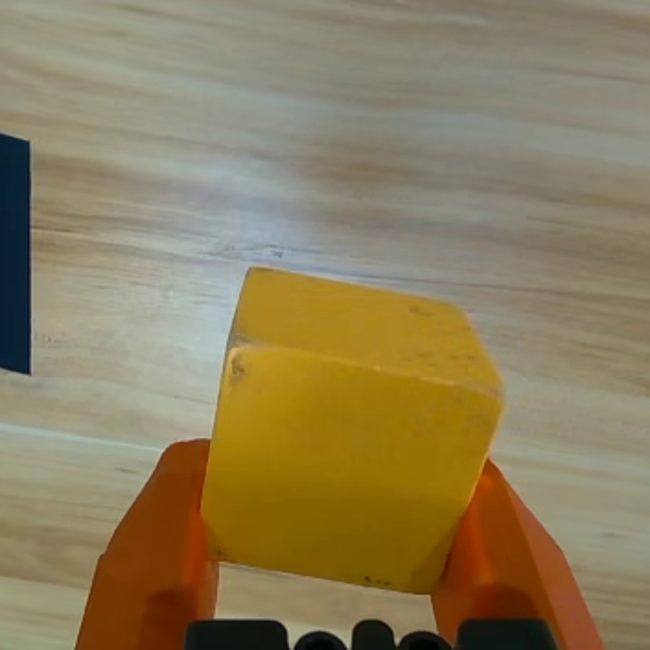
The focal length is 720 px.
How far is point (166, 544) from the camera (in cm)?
11.1
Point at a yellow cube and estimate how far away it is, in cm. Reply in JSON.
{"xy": [361, 396], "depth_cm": 10.9}
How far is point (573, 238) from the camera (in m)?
0.290
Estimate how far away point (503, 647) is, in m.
0.079
